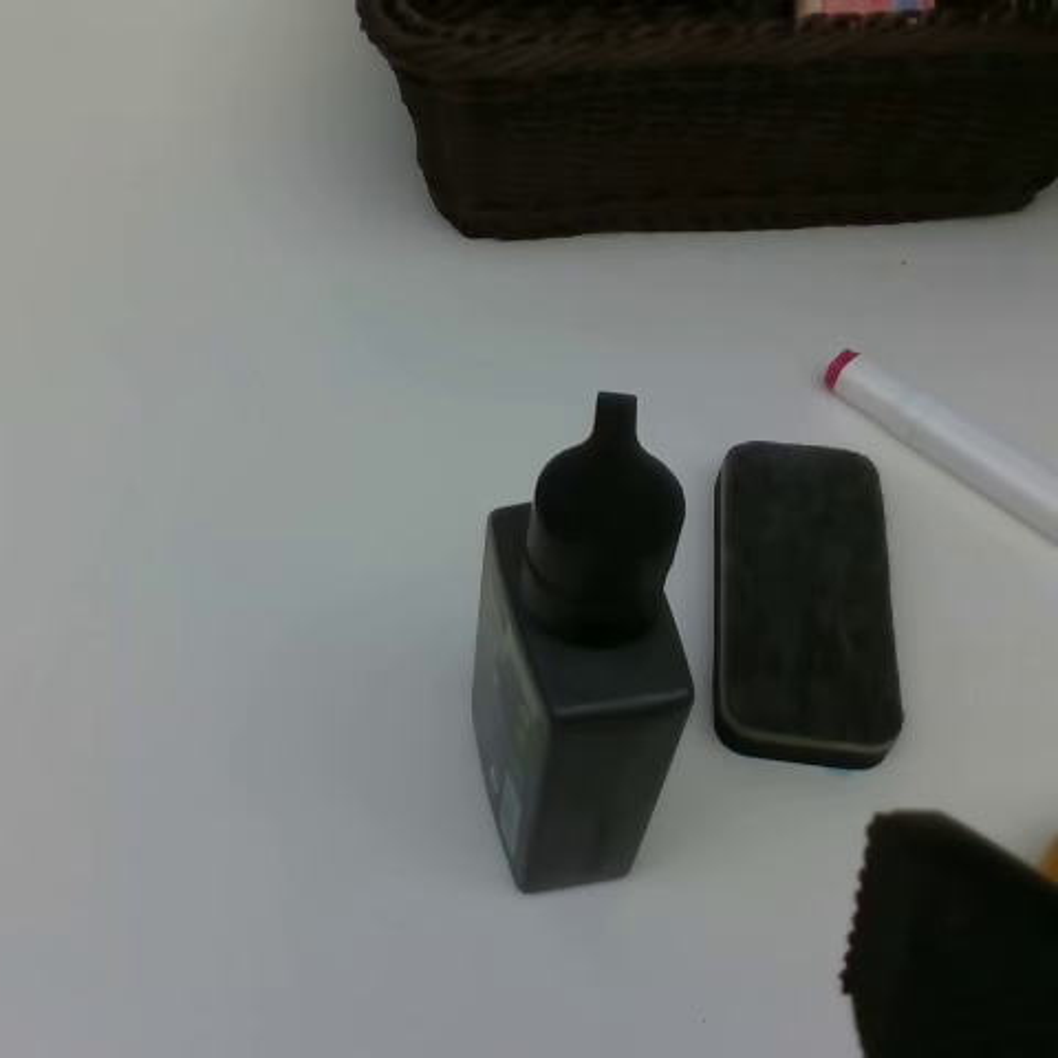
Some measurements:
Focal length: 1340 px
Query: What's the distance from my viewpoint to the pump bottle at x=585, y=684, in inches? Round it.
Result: Around 12 in.
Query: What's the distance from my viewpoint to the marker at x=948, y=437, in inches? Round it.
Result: Around 18 in.
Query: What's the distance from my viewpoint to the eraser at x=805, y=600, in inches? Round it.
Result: Around 16 in.
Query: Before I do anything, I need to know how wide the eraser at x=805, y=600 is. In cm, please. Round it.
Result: Looks like 5 cm.
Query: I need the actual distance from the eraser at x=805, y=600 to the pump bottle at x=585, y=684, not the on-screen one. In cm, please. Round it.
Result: roughly 14 cm
